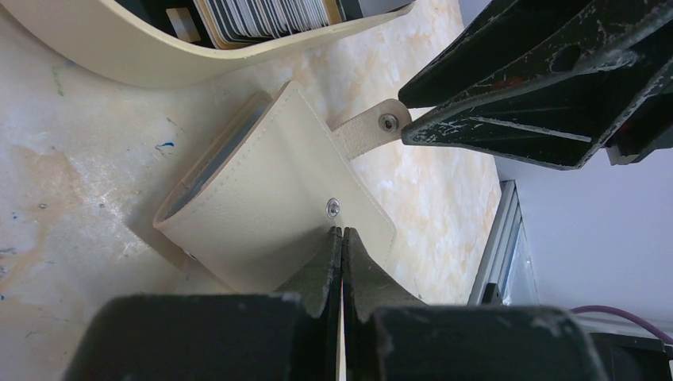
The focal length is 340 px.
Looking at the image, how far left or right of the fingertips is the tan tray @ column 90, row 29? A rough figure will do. Left: 6 cm
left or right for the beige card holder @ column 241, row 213 Left
